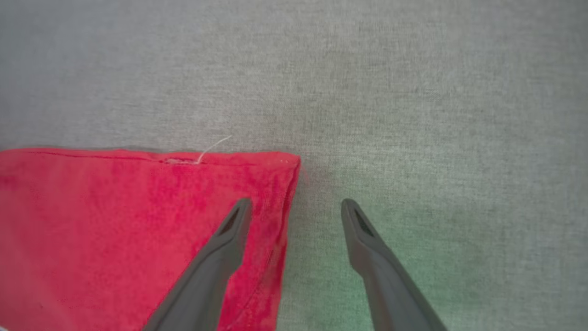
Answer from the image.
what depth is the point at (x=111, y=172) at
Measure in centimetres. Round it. 14
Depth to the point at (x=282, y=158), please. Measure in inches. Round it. 5
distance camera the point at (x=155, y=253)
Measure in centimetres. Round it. 13
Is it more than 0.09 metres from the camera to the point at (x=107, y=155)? Yes.
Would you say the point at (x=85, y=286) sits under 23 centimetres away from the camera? Yes.
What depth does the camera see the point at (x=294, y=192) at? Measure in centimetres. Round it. 13
